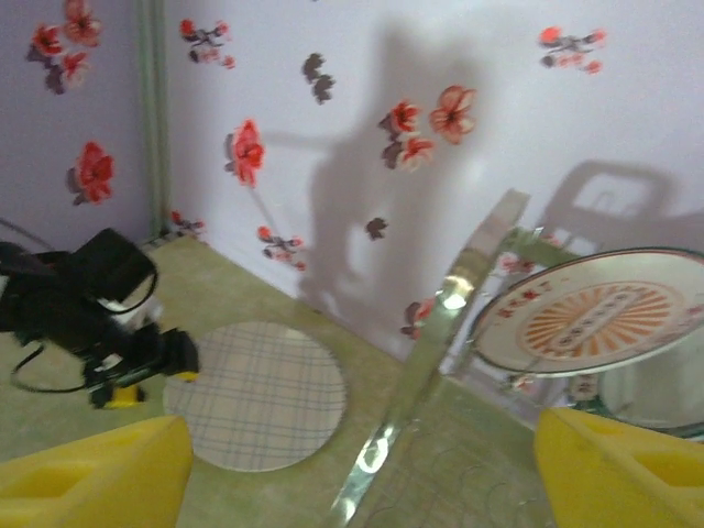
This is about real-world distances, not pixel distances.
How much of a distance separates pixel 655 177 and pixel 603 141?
6.6 centimetres

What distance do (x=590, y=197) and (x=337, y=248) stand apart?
0.38 meters

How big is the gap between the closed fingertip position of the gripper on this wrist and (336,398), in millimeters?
570

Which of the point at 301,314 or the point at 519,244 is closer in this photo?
the point at 519,244

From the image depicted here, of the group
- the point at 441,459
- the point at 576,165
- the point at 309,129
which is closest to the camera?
the point at 576,165

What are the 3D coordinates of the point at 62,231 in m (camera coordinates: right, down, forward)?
(-0.516, -0.059, 0.748)

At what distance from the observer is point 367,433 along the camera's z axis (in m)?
0.62

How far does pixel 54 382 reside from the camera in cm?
58.1

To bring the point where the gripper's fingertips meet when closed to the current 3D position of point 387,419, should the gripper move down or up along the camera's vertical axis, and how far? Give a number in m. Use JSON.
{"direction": "down", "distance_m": 0.096}

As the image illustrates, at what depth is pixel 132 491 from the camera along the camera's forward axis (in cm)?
7.1

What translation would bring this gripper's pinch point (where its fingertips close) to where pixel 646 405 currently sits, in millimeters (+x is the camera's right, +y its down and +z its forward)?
(199, 60, 199)

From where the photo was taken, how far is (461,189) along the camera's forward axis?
1.869 feet

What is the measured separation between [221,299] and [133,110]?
0.37 m

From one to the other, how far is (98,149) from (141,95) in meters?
0.12

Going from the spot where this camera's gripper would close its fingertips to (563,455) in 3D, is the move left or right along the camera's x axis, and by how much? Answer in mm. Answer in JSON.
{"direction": "right", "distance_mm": 39}

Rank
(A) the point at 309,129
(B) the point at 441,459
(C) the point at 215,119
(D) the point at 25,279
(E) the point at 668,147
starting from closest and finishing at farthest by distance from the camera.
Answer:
(D) the point at 25,279
(E) the point at 668,147
(B) the point at 441,459
(A) the point at 309,129
(C) the point at 215,119

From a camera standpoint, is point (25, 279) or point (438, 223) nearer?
point (25, 279)

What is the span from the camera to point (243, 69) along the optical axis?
2.169ft

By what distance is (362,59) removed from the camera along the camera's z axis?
56.3 centimetres

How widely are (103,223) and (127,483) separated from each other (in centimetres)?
87.2

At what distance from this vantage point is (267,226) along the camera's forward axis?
776 millimetres

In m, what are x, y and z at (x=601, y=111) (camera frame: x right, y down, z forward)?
(0.264, -0.164, 0.455)

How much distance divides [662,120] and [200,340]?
2.148 ft

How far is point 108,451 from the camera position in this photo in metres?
0.07

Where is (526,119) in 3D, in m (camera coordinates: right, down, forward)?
(0.199, -0.169, 0.495)

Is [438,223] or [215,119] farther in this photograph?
[215,119]

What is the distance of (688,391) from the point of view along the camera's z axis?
274 mm
